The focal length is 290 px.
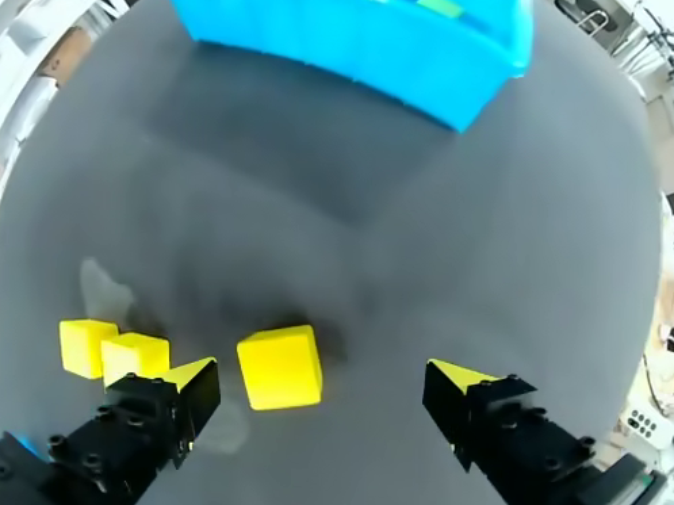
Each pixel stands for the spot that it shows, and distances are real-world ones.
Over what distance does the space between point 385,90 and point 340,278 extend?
0.117 m

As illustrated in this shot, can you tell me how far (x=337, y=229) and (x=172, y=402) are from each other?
0.111 metres

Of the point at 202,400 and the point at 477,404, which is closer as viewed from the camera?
the point at 477,404

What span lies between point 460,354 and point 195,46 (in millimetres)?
293

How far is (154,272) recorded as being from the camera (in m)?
0.142

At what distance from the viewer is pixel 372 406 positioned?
13.6 centimetres

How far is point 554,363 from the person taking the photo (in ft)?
0.463

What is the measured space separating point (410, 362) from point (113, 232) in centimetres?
19.9

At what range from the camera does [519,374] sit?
0.458 ft

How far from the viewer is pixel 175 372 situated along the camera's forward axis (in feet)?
0.294

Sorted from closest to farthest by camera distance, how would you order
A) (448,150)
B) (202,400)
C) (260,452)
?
(202,400) < (260,452) < (448,150)

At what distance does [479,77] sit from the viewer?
0.105m

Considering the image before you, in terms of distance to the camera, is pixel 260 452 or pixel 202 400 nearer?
pixel 202 400

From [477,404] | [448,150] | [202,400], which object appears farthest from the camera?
[448,150]

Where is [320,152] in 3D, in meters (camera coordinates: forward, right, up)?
(0.155, -0.009, 0.057)

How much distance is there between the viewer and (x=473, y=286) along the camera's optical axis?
0.146 m

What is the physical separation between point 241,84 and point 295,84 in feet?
0.124

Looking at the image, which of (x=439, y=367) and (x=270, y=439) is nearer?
(x=439, y=367)

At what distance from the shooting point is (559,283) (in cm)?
14.9

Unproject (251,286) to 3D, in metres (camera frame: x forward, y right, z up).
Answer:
(0.143, -0.045, -0.018)

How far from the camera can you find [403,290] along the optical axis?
0.145 metres

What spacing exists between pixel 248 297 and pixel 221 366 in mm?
42

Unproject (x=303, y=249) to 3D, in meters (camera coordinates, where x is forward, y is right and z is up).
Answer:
(0.146, -0.017, 0.001)
